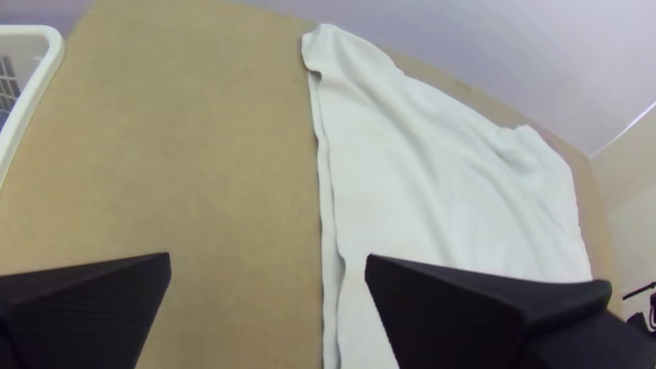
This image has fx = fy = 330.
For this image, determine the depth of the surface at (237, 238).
10.2 in.
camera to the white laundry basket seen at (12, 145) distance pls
7.6 in.
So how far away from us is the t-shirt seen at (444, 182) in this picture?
15.0 in.
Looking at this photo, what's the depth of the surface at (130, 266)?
2.8 in.
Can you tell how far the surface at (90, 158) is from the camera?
9.1 in.
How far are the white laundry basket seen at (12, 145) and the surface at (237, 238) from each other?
9.0 in.
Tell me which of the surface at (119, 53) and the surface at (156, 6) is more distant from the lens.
The surface at (156, 6).
